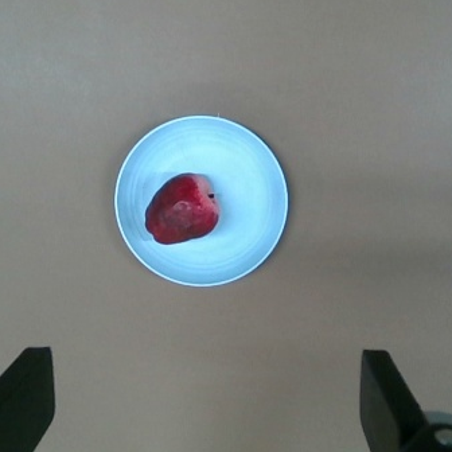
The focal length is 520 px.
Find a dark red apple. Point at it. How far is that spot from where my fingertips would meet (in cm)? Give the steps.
Where the fingertips would meet: pixel (206, 380), depth ≈ 16.4 cm
Dark red apple: pixel (183, 211), depth ≈ 55.9 cm
Ahead = object depth - fingertip depth = 55.9 - 16.4 = 39.5 cm
Right of the fingertips ≈ -5.0 cm
Down from the fingertips ≈ -3.2 cm
Distance = sqrt(ahead^2 + right^2 + down^2) = sqrt(39.5^2 + (-5.0)^2 + (-3.2)^2) = 39.9 cm
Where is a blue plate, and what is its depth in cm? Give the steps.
Pixel: (213, 147)
Edges: (115, 201), (287, 201)
Size in pixels = 287 - 115 = 172 px
True size ≈ 19.8 cm
Distance from the camera = focal length * true size / size in pixels = 520 * 19.8 / 172 = 59.9 cm
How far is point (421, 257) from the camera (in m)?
0.64
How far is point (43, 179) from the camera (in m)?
0.62
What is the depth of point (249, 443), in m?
0.67
